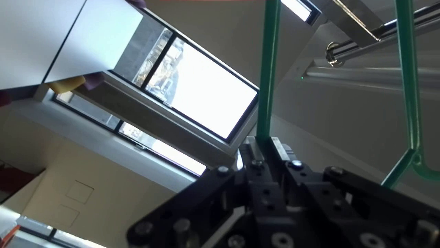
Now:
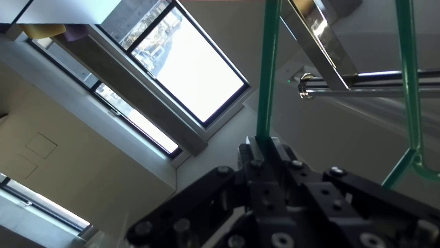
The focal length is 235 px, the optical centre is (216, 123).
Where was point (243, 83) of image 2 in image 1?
[256, 92]
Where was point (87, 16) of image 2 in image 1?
[100, 64]
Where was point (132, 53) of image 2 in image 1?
[146, 88]
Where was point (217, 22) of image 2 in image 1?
[218, 40]
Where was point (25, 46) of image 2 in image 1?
[51, 104]
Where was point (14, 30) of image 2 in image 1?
[40, 92]
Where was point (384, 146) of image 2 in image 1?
[421, 115]
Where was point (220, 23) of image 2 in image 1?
[221, 41]
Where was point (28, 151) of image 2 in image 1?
[69, 200]
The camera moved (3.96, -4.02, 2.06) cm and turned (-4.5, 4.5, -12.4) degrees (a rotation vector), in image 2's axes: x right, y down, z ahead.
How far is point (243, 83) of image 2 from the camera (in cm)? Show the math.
Match in image 1: (256, 92)
Lens distortion: small
Without the rotation = (256, 92) rotated by (4.5, -4.5, 12.4) degrees = (245, 81)
Shift in x = 245 − 243 = 2 px, too small to triangulate
Depth ≈ 365.6 cm
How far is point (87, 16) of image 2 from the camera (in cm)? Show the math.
Match in image 1: (100, 64)
Lens distortion: small
Without the rotation = (100, 64) rotated by (4.5, -4.5, 12.4) degrees = (91, 14)
Shift in x = 91 − 87 = 4 px, too small to triangulate
Depth ≈ 221.0 cm
